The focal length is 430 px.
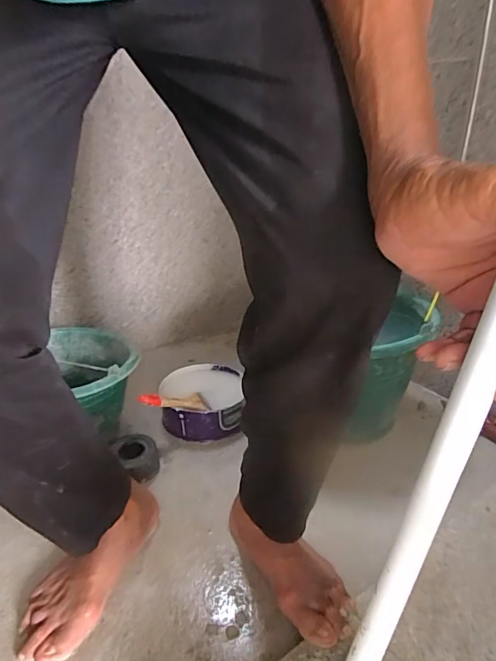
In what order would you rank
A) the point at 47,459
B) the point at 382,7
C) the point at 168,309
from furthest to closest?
the point at 168,309
the point at 47,459
the point at 382,7

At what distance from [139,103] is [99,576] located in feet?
2.84

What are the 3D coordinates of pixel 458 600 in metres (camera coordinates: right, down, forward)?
(0.253, 0.326, 0.475)

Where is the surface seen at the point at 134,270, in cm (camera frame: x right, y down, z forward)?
(-26.3, -12.7, 104.5)

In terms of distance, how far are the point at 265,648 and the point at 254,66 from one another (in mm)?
558

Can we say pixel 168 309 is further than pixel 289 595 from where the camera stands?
Yes

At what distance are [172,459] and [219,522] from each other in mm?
167

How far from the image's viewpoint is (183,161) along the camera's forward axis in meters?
1.03

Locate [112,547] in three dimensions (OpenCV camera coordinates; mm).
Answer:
(-172, 276, 516)

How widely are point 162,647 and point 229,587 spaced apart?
0.338 ft

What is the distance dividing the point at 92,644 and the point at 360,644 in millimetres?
368

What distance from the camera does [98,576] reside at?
19.51 inches

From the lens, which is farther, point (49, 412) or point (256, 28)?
point (49, 412)

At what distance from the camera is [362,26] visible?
291 mm

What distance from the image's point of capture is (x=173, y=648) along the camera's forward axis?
1.490ft

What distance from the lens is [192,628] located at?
18.59 inches

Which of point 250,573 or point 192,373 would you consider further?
point 192,373

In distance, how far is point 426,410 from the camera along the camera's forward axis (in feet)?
2.82

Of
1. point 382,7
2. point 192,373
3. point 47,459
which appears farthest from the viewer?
point 192,373

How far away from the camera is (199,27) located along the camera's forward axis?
0.34 metres

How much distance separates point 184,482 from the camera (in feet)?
2.27

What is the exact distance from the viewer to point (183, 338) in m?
1.18

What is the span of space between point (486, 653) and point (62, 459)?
49.2 centimetres
